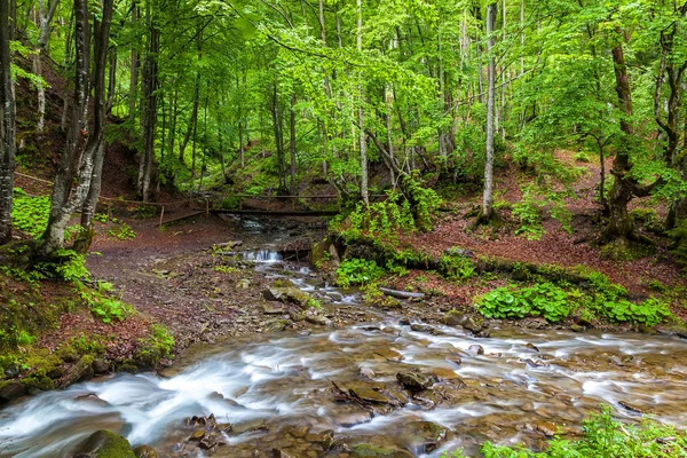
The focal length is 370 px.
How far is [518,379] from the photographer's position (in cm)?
581

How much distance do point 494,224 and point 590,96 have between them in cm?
504

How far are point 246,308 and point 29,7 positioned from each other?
21.7 metres

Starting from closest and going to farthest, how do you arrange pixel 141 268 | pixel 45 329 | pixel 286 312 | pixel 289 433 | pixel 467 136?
pixel 289 433
pixel 45 329
pixel 286 312
pixel 141 268
pixel 467 136

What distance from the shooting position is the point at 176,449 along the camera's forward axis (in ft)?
13.1

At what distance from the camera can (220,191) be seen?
86.7 ft

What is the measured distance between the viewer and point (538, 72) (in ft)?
38.8

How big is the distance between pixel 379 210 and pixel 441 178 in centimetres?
756

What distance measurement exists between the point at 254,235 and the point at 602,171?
14447mm

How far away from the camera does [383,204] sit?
13.3 m

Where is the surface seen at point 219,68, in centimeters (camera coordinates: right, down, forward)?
(-578, -749, 1717)

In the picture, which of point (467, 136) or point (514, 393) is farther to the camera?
point (467, 136)

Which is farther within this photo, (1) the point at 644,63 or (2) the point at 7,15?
(1) the point at 644,63

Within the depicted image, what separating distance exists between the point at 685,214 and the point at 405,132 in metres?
10.8

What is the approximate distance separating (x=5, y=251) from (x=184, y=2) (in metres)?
12.7

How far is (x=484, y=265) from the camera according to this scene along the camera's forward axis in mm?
10953

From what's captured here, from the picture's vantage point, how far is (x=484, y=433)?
423 centimetres

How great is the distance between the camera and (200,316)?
318 inches

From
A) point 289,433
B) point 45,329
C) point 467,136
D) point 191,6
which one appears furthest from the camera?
point 467,136

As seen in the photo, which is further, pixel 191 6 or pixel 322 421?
pixel 191 6

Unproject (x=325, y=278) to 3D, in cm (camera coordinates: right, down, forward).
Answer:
(-60, 167, 1240)

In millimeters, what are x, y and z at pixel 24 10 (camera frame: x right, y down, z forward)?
(-18502, -12656, 21406)

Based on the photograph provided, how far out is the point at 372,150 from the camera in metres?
19.8
